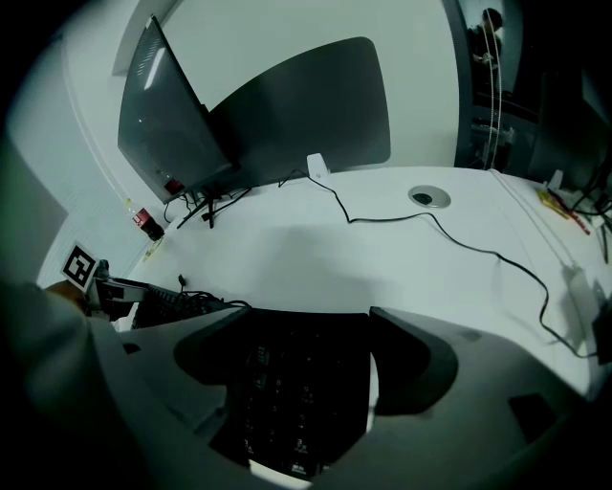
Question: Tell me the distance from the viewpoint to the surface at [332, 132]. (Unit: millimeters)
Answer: The depth is 244 millimeters.

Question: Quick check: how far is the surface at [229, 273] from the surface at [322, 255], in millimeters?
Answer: About 145 millimeters, straight-line.

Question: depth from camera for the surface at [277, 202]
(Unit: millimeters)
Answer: Estimated at 311 millimeters.

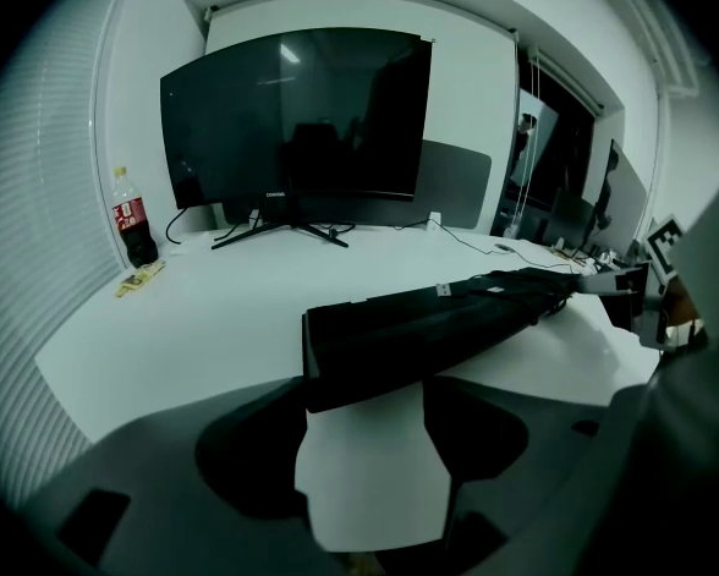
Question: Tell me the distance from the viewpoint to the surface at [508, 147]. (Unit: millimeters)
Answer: The depth is 534 millimeters.

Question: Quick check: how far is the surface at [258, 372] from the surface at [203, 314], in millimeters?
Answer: About 133 millimeters, straight-line.

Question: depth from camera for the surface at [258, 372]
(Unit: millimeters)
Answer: Estimated at 151 millimeters.

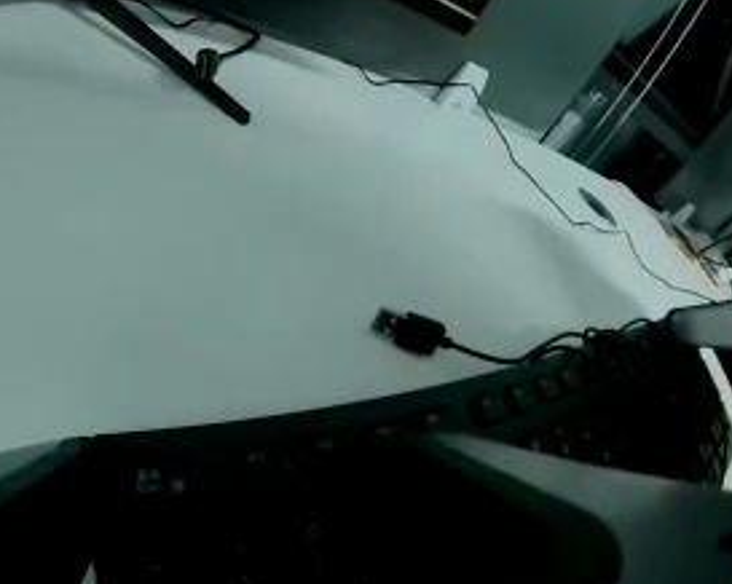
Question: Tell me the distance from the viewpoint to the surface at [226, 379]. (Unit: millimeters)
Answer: The depth is 139 millimeters.

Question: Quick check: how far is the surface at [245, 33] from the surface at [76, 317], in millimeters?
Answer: About 334 millimeters, straight-line.

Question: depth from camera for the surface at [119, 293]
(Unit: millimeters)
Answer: Estimated at 132 millimeters.

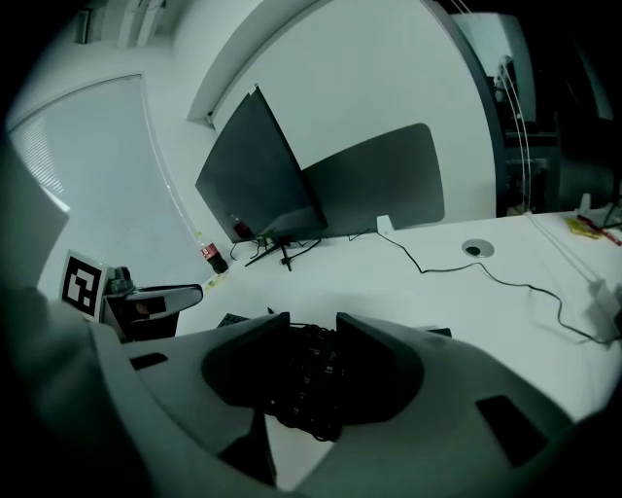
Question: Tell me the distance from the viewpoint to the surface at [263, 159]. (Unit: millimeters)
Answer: The depth is 317 millimeters.

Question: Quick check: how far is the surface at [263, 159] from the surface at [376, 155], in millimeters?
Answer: About 268 millimeters, straight-line.

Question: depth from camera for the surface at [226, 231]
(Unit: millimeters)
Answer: Estimated at 695 millimeters.

